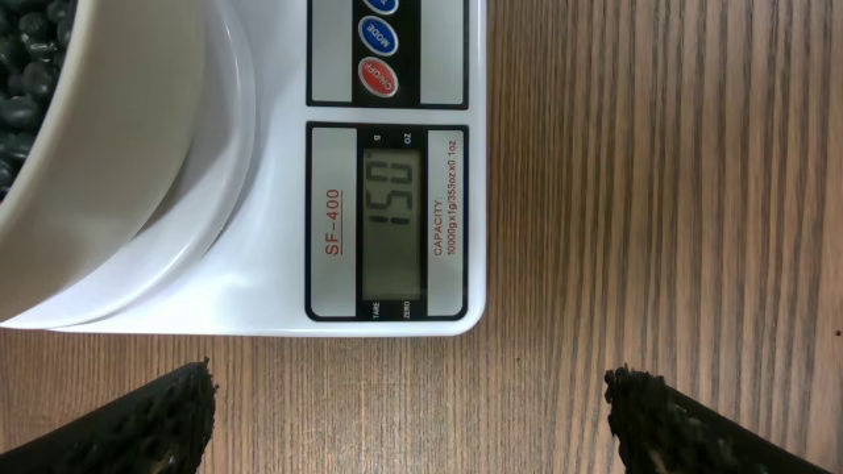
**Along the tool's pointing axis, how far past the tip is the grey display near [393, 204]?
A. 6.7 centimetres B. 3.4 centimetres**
A.

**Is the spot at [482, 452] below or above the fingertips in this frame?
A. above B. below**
B.

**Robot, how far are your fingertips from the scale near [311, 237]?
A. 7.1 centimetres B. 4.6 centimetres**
A.

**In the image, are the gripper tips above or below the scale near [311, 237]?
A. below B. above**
A.

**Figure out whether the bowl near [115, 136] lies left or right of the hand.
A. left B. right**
A.

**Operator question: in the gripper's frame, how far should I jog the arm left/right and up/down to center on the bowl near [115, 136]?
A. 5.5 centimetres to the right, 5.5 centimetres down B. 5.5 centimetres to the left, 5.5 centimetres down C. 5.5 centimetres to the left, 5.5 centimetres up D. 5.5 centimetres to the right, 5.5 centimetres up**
C.

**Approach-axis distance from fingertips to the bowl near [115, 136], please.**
0.6 centimetres

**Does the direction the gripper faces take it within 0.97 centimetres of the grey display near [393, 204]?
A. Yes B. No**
B.

